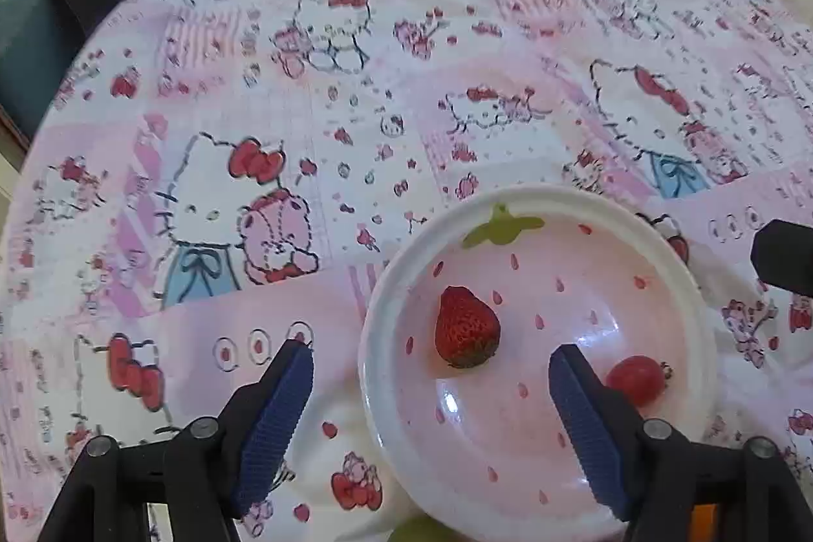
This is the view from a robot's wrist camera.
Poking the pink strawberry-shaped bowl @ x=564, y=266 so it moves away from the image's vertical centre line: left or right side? Left.
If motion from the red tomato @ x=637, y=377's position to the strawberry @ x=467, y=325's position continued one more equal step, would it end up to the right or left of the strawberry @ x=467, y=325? Left.
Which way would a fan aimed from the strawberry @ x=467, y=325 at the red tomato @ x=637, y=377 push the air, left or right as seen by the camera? Right.
